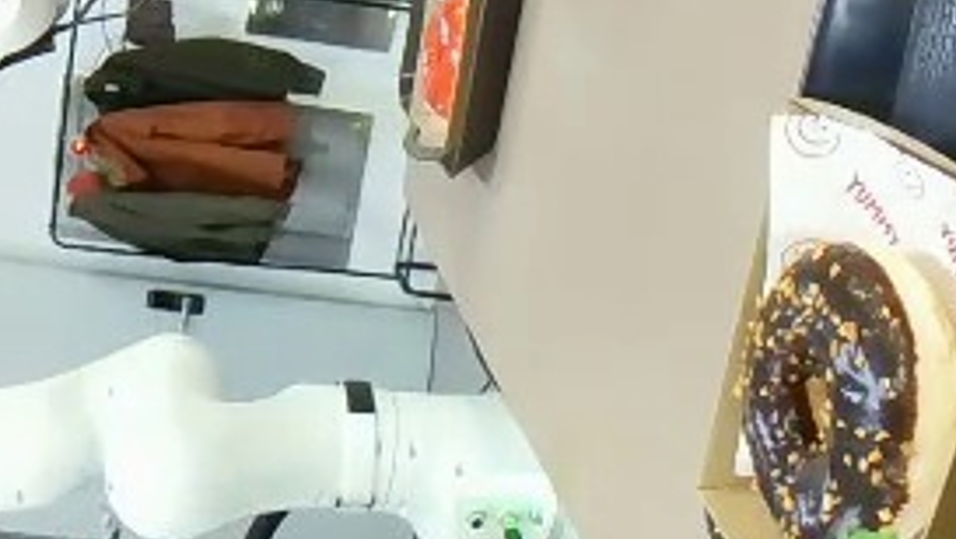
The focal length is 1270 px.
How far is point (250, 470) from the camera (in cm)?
102.7
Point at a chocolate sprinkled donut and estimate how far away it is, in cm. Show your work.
Location: (831, 330)
Edge pixels: (828, 246), (828, 530)
Span in pixels = 530 − 246 = 284 px
Real span ≈ 8.3 cm
Distance = focal length × real span / span in pixels = 1270 × 8.3 / 284 = 37.1 cm
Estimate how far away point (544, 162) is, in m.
0.776
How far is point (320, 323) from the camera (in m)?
4.567
